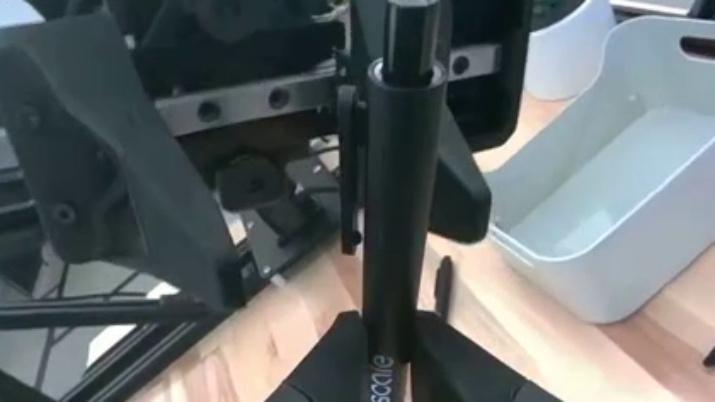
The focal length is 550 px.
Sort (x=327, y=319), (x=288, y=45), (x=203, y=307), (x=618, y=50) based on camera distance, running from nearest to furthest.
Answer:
(x=288, y=45)
(x=618, y=50)
(x=327, y=319)
(x=203, y=307)

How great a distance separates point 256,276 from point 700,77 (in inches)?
17.13

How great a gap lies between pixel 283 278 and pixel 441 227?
0.487 metres

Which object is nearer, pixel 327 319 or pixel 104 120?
pixel 104 120

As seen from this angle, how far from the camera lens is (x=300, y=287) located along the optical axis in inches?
22.26

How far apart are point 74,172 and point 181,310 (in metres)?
0.489

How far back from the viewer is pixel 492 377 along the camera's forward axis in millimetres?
75

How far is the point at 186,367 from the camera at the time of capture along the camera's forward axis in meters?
0.583

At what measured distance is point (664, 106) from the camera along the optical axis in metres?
0.447

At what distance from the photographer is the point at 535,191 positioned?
1.463ft

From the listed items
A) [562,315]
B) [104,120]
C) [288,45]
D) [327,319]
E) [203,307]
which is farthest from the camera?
[203,307]

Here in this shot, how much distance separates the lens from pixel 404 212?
85mm

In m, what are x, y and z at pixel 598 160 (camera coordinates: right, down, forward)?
(0.191, -0.031, 0.451)

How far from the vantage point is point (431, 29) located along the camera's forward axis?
0.074 m

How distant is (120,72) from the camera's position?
0.119m

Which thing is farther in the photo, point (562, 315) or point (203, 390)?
point (203, 390)

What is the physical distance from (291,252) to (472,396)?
1.699ft

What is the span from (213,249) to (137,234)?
0.151 ft

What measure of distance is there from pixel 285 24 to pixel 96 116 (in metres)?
0.068

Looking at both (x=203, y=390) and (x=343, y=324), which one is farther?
(x=203, y=390)

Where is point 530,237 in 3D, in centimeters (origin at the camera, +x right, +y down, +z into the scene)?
(13.4, 2.9, 43.6)

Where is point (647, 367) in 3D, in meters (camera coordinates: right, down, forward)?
(0.167, 0.096, 0.319)

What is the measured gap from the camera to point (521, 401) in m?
0.068
